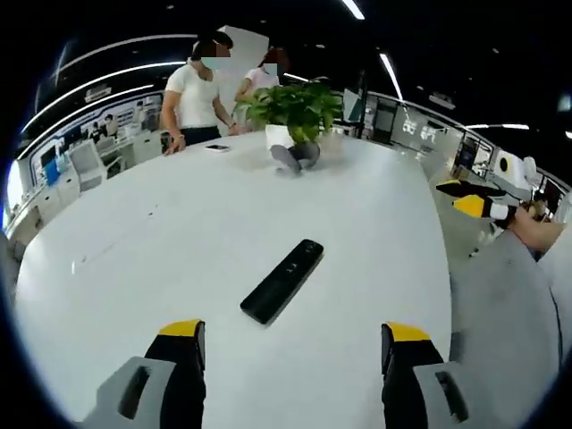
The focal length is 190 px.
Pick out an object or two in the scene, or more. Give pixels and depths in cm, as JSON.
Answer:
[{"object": "slim black remote", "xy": [282, 280], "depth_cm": 23.4}]

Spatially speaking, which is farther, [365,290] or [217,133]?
[217,133]

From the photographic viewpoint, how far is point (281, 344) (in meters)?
0.178

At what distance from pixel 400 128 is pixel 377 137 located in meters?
0.926

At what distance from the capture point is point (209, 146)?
80.7 centimetres

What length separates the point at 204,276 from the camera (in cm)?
23.7

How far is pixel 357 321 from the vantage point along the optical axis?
206 millimetres

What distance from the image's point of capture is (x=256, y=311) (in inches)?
7.70

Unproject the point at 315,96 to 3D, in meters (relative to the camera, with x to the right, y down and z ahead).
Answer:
(0.061, -0.427, 0.491)

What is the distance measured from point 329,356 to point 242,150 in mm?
797

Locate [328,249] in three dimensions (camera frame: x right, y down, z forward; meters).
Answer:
(0.053, 0.031, 0.304)

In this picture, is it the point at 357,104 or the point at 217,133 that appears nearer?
the point at 217,133

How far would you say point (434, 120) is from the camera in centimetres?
388.3

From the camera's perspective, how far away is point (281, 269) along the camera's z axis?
249 mm

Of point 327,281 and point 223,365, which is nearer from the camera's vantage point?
point 223,365

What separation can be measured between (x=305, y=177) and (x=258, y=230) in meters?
0.281

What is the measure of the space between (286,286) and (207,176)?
439 millimetres

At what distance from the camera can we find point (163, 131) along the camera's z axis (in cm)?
171.2
